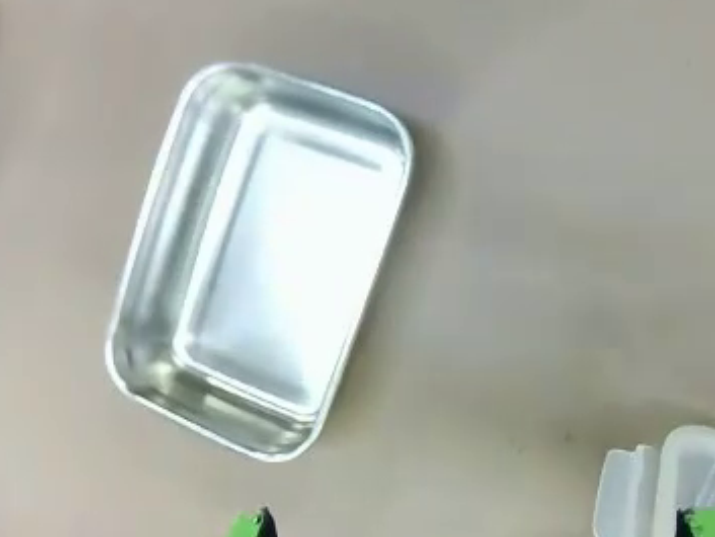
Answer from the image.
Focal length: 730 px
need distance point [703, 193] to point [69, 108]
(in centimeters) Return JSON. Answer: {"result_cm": 38.9}
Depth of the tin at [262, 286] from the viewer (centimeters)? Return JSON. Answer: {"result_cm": 41.6}
